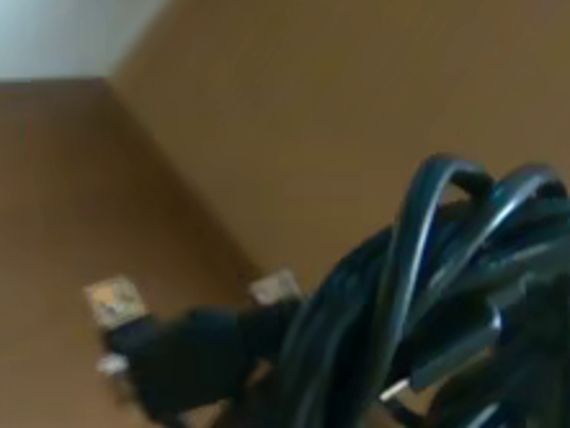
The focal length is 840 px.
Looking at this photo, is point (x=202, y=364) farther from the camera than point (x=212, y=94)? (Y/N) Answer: N.
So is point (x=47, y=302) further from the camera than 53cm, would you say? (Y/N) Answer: Y.
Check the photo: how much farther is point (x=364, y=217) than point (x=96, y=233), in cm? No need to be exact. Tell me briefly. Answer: By about 14cm.
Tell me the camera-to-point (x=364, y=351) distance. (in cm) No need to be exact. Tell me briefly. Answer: About 18cm from the camera.
